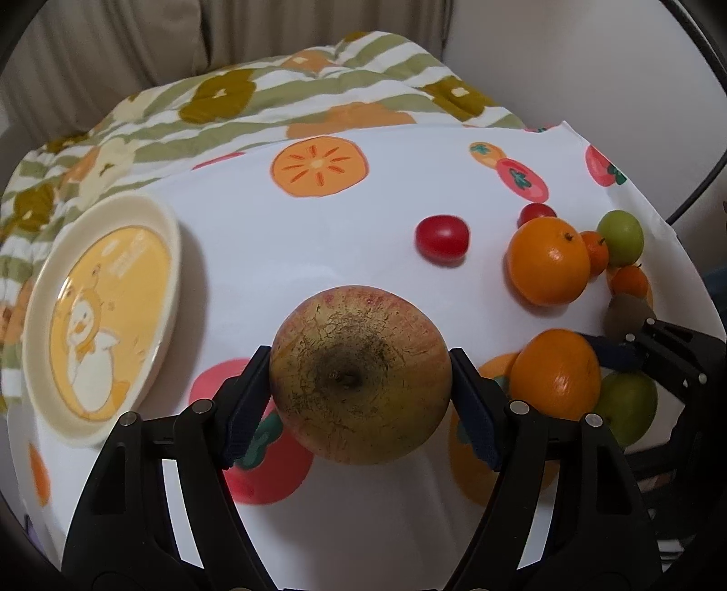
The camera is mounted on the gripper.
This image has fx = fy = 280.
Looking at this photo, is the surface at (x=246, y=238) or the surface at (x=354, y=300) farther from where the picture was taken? the surface at (x=246, y=238)
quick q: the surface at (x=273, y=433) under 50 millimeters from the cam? no
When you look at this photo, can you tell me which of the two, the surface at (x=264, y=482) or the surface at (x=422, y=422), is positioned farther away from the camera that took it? the surface at (x=264, y=482)
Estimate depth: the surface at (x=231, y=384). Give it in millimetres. 82 millimeters
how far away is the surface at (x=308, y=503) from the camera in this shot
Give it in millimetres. 107 millimeters
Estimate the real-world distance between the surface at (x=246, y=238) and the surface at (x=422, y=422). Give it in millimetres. 162 millimeters
